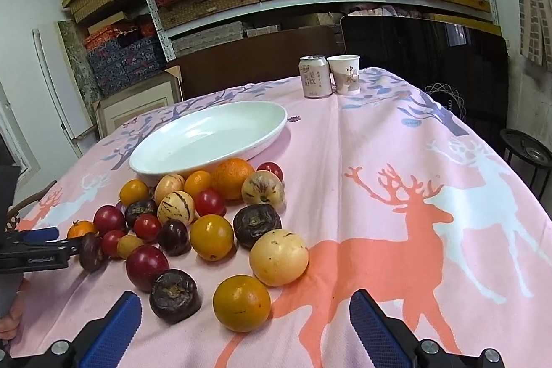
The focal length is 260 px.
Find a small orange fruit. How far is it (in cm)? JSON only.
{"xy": [241, 303], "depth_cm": 15.3}
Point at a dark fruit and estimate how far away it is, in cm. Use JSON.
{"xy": [175, 295], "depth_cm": 18.0}
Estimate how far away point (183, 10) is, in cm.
97.4
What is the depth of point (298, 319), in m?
0.159
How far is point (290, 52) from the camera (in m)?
1.059
